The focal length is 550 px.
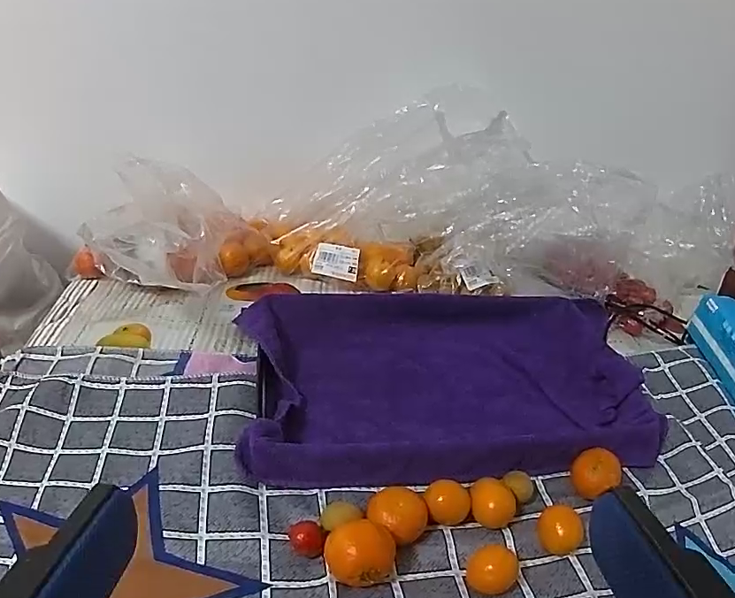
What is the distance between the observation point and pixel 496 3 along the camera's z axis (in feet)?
1.881

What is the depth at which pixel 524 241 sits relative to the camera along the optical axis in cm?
58.0

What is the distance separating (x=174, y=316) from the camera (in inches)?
21.37

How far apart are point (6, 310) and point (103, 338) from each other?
0.748 feet

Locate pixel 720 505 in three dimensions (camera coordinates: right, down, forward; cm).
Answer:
(29.2, 16.5, 35.6)

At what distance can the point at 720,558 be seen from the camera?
0.317 meters

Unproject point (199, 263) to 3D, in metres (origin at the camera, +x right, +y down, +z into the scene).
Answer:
(-0.176, -0.039, 0.553)

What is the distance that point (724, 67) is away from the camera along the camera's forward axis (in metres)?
0.603

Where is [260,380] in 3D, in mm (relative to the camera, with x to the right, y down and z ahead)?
(-85, 65, 424)

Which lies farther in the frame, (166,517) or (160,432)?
(160,432)

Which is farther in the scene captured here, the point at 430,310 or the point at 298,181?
the point at 298,181

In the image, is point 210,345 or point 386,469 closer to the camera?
point 386,469

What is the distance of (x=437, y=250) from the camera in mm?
623

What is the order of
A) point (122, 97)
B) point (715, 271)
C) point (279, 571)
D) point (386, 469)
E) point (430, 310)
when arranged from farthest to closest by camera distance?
point (715, 271)
point (122, 97)
point (430, 310)
point (386, 469)
point (279, 571)

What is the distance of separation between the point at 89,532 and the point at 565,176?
1.754 feet

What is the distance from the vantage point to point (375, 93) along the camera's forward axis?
623 millimetres

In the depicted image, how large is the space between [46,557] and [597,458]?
38.9 centimetres

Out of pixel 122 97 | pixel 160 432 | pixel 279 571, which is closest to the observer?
pixel 279 571

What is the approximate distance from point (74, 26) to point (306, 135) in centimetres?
33.7

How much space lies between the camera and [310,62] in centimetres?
60.0

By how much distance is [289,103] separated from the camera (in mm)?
623

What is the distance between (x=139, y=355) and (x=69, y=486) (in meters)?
0.164

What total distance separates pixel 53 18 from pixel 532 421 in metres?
0.715
